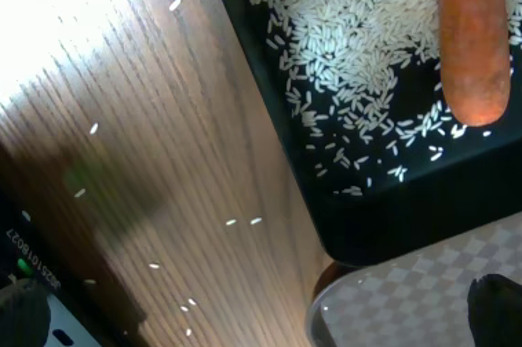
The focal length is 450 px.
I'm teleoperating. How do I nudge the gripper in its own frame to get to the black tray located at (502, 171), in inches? right by 5.3in, down by 2.0in, forward by 5.6in
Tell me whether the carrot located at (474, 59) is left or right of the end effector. right
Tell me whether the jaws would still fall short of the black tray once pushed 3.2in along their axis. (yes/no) yes
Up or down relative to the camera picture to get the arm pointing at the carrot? up
